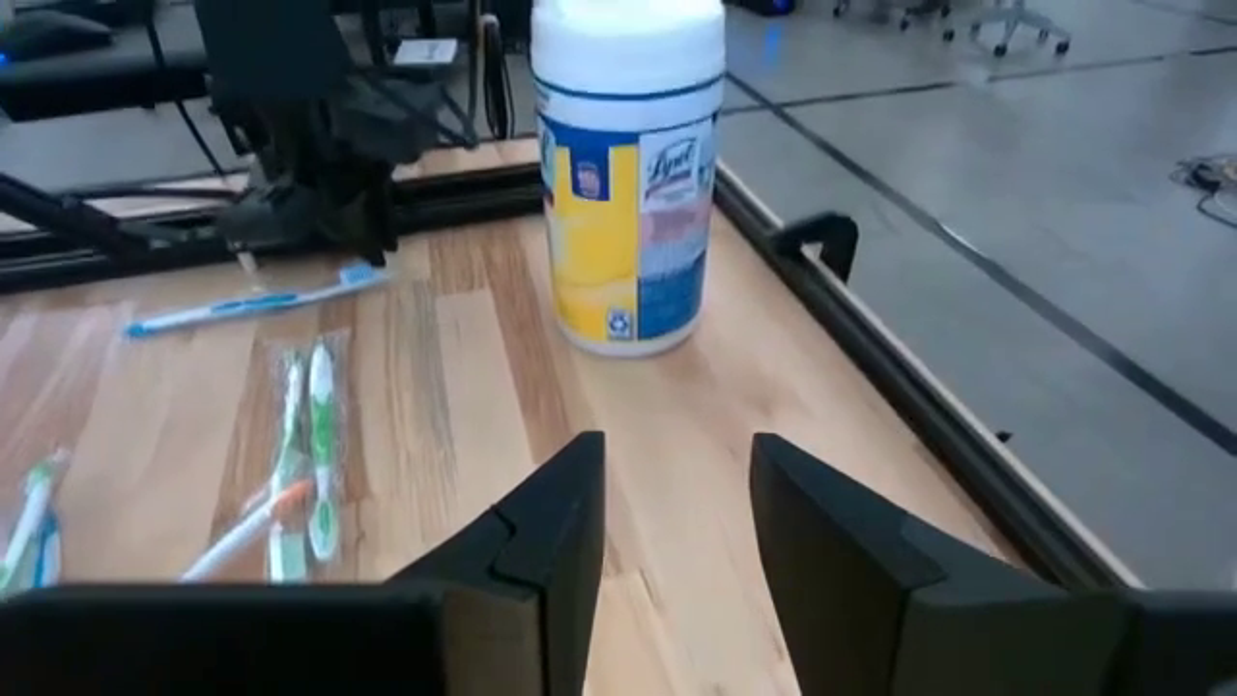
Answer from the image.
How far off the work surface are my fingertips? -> Roughly 20 centimetres
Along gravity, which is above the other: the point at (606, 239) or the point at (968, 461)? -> The point at (606, 239)
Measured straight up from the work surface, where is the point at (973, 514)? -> Roughly 0 centimetres
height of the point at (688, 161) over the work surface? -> Roughly 14 centimetres
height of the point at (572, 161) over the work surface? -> Roughly 14 centimetres
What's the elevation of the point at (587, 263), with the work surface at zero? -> Roughly 8 centimetres
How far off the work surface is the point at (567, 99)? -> Roughly 17 centimetres
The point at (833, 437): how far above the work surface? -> Roughly 0 centimetres
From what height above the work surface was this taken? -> Roughly 29 centimetres
